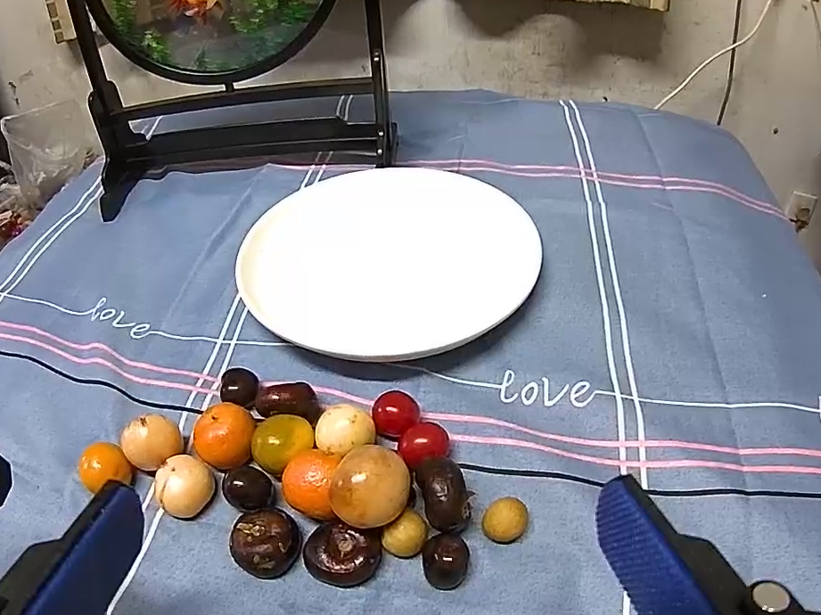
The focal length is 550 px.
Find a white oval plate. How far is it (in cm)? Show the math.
Location: (381, 265)
Edges: (236, 285), (540, 243)
Apparent size = sqrt((540 - 236)^2 + (285 - 243)^2) = 307 px
Physical size ≈ 25.4 cm
Distance = focal length * physical size / apparent size = 550 * 25.4 / 307 = 45.5 cm
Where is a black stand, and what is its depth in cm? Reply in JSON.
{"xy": [134, 156], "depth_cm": 63.1}
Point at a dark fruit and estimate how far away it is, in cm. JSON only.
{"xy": [341, 554], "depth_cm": 28.5}
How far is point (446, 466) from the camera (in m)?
0.296
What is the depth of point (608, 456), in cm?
32.2
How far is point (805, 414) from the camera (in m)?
0.304
